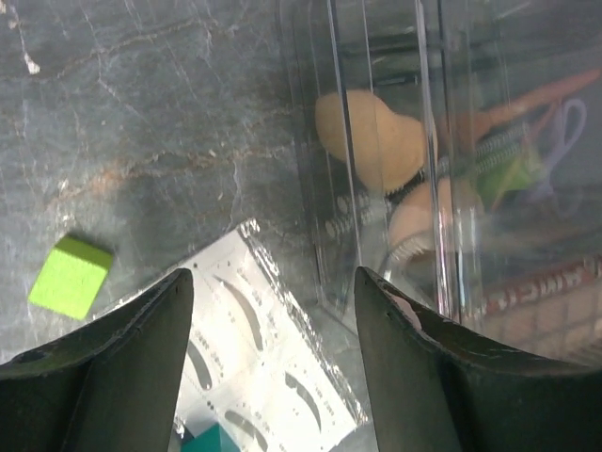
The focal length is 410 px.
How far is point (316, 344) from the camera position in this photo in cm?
23.8

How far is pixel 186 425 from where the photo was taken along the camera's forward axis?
0.713 feet

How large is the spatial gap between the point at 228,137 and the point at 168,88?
0.036 metres

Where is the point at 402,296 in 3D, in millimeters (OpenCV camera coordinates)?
(28, 20, 115)

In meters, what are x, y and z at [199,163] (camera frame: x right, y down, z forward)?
(-0.050, -0.031, 0.199)

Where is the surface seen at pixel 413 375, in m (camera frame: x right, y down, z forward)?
(0.023, 0.031, 0.086)

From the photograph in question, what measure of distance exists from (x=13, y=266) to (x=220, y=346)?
0.107 meters

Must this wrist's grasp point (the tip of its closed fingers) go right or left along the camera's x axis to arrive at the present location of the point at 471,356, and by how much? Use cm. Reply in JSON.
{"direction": "right", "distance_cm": 4.1}

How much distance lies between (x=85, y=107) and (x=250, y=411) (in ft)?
0.593

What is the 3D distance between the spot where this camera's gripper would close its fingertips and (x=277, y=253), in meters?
0.072

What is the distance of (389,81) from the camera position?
22.9cm

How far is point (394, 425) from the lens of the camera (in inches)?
3.90

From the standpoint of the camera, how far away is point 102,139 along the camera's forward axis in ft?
0.595

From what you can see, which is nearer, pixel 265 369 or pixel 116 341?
pixel 116 341

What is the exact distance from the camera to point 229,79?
19.8 cm

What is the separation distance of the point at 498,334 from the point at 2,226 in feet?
0.769

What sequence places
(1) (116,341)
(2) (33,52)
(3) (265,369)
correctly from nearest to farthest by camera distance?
(1) (116,341)
(2) (33,52)
(3) (265,369)

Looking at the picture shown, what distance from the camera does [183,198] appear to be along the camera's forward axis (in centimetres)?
19.9

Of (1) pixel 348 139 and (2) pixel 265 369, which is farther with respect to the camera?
(2) pixel 265 369

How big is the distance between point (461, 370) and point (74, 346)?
0.071 meters

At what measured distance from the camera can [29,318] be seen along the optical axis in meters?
0.181

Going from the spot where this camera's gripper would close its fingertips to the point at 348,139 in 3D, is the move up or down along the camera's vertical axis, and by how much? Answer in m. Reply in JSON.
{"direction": "up", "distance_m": 0.059}

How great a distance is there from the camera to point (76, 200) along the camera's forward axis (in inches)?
7.12

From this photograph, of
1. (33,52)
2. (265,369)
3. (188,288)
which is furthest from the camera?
(265,369)

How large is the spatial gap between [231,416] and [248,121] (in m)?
0.162

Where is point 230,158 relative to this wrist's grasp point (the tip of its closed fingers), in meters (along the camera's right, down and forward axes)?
(-0.025, -0.053, 0.055)

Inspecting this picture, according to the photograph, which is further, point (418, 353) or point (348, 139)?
point (348, 139)
